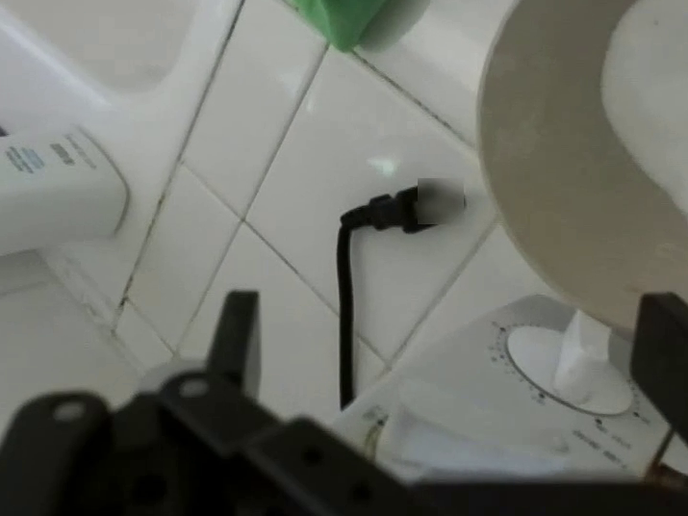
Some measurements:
How much distance separates the camera from the blurred top knob at pixel x=582, y=370, in cm? Number only.
20.0
How much farther than the surface at x=590, y=409 is the surface at x=99, y=14 from the camera, in cm? Number only.
21.1
Need the closer of the surface at x=242, y=309 and the surface at x=256, y=73 to the camera.
surface at x=242, y=309
So how far away from us is the surface at x=12, y=190 in this picture, in cm? Number only.
37.2
